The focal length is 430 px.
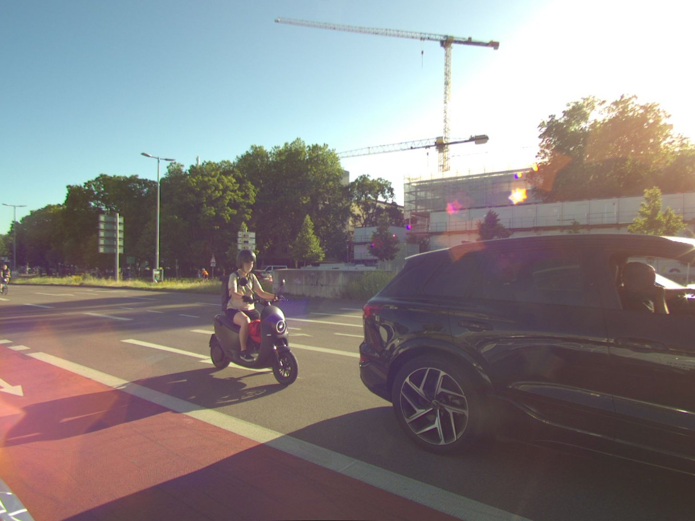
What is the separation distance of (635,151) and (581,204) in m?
10.2

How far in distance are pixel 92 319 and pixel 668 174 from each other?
55.0 meters

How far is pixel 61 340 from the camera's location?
8.48 m

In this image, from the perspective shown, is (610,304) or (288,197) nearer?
(610,304)

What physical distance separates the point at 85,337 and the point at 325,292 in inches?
364

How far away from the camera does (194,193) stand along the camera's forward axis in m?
63.6

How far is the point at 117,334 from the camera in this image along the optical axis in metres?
9.40

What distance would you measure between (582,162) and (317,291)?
47.1 m

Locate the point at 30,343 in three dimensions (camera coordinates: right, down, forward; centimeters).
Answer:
(-626, 160, 825)

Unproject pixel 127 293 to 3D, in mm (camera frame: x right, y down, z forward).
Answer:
(-12546, 1808, 24049)

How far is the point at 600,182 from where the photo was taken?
5115 cm

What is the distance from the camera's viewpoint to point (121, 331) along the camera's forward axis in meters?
9.72

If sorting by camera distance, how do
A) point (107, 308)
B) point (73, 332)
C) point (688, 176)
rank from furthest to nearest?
1. point (688, 176)
2. point (107, 308)
3. point (73, 332)

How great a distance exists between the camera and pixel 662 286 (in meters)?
3.45

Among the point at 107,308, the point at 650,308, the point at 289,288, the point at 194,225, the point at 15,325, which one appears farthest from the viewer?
the point at 194,225

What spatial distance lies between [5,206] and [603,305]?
59112mm

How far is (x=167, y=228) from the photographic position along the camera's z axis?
58.3 metres

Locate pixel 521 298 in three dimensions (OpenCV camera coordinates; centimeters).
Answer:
(123, 26, 315)

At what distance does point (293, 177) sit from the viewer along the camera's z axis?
78423 millimetres

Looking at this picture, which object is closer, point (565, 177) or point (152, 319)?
point (152, 319)

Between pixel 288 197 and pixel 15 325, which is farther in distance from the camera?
pixel 288 197

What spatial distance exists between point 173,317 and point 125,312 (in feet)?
8.78

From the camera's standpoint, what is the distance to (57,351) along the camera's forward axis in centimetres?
751
